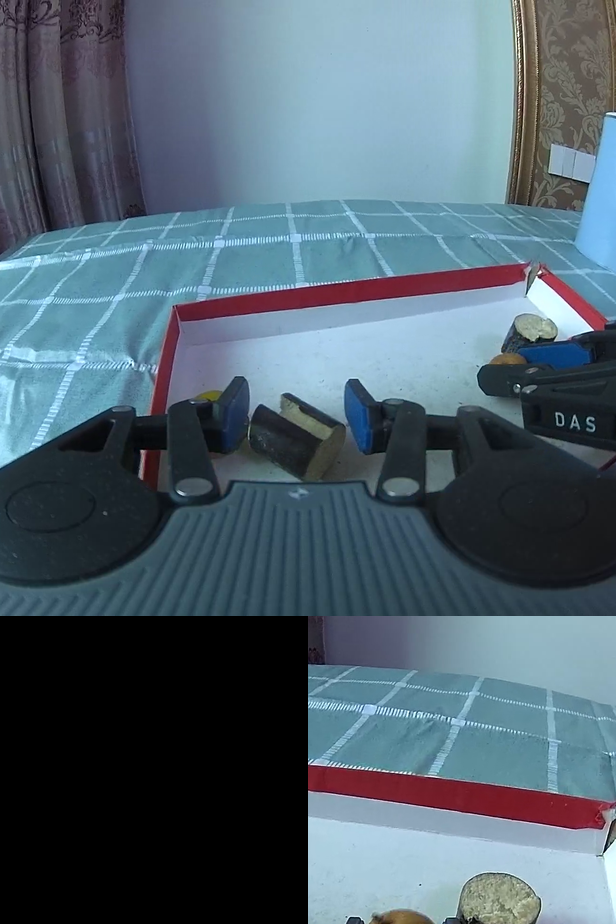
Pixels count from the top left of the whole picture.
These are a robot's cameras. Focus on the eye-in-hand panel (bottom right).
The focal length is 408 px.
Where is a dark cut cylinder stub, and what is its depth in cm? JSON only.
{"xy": [497, 908], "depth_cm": 15.6}
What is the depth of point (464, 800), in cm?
22.7
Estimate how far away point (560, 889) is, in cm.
20.2
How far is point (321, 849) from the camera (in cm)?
22.7
